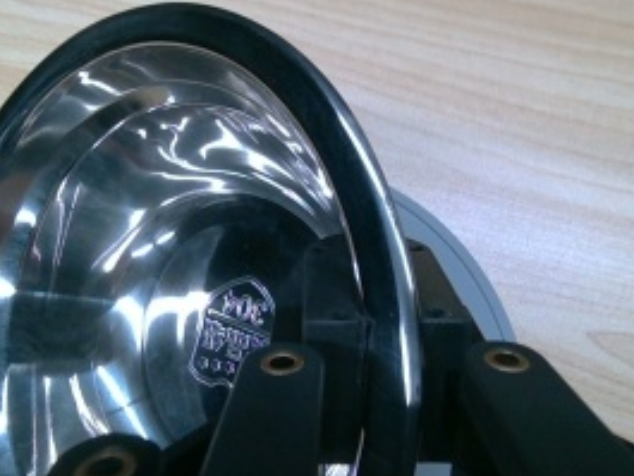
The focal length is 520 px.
Query: Estimate, in the real 3D scene, the distance from pixel (116, 44) to pixel (599, 293). (in m)
Result: About 0.154 m.
Query: For this image, determine the depth of pixel (77, 338). (in m)
Result: About 0.162 m.
Query: Depth reading at pixel (400, 116) in m?
Result: About 0.185 m.
